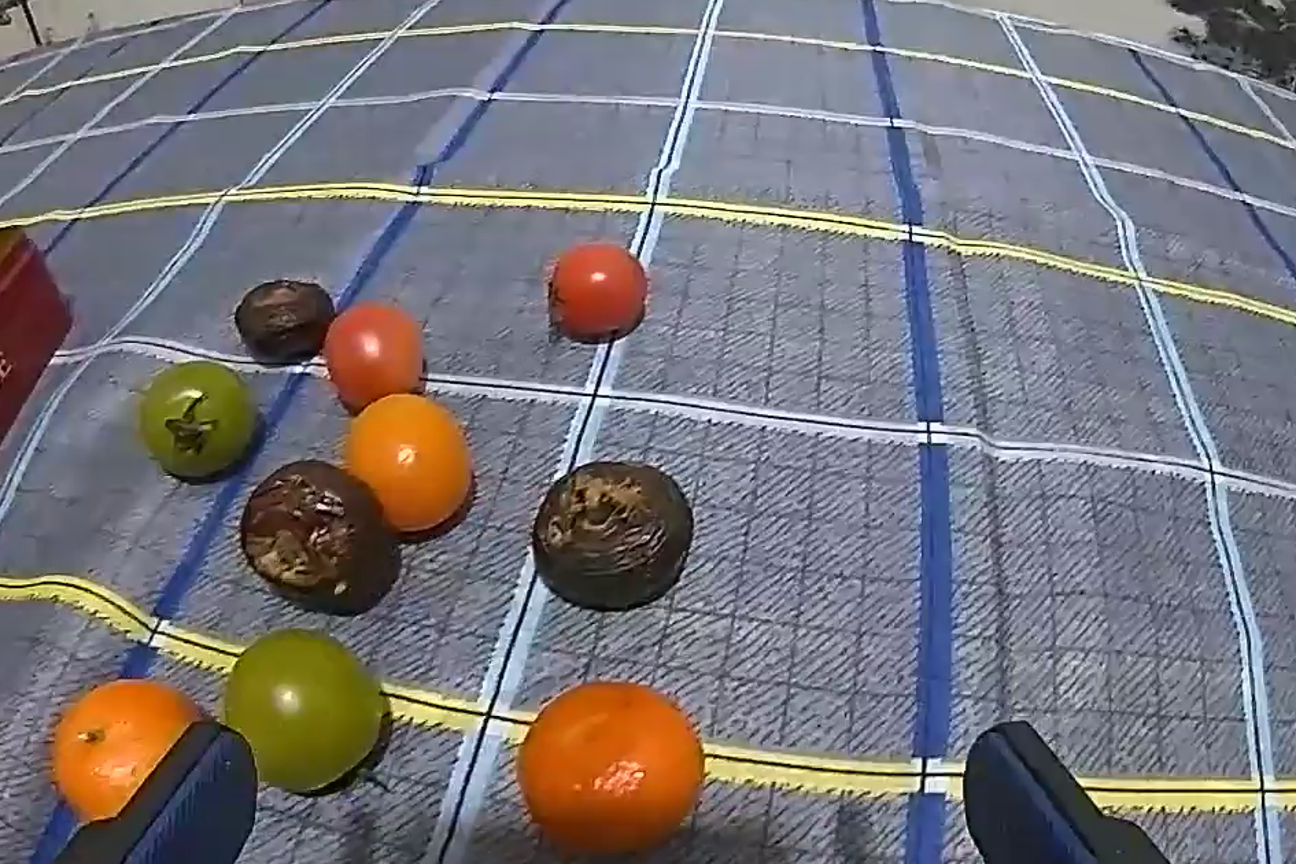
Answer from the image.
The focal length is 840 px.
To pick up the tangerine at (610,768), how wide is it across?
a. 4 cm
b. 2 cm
a
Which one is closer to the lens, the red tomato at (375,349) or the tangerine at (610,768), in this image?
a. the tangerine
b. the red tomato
a
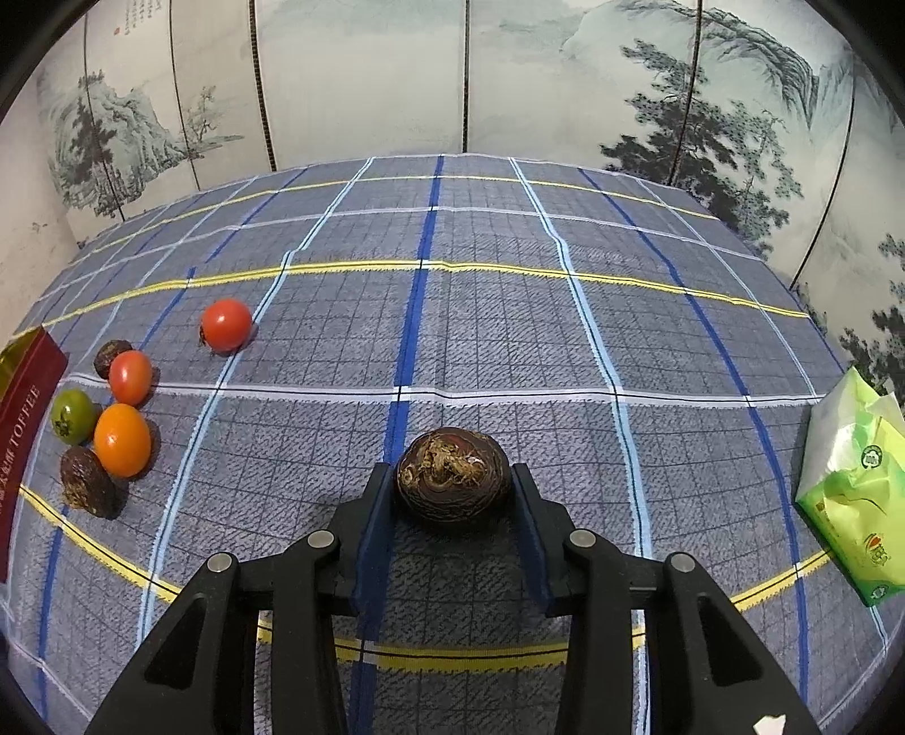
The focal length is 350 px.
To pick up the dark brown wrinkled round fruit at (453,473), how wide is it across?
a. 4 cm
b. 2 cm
a
